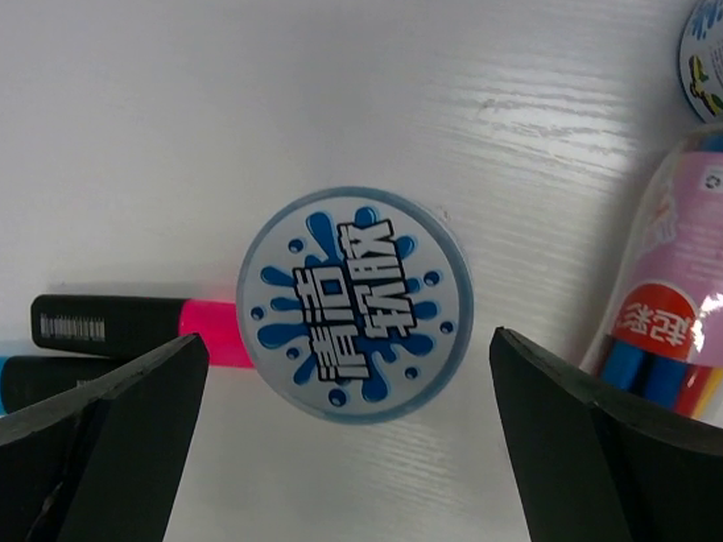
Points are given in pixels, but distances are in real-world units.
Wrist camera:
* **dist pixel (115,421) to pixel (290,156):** 13.4 centimetres
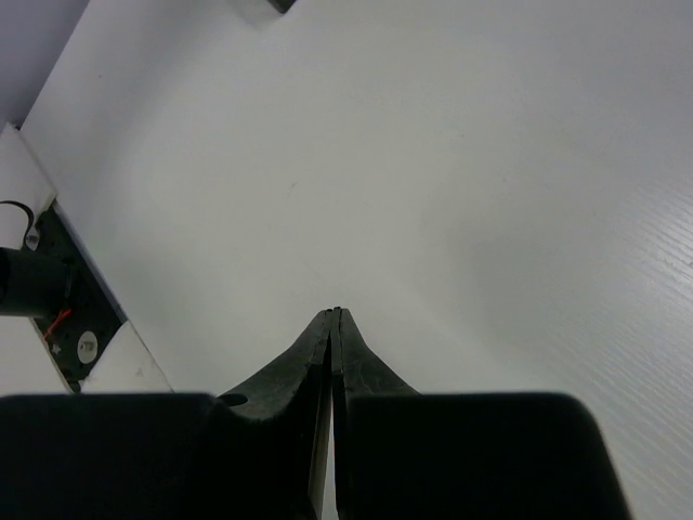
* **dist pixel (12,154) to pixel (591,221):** 65.0 centimetres
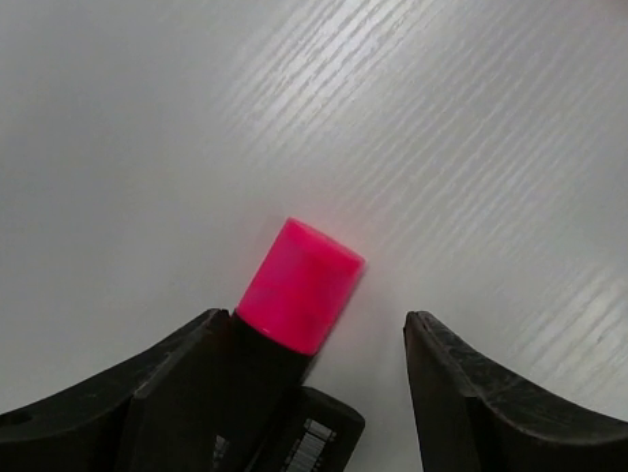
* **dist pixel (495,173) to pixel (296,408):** 9.2 centimetres
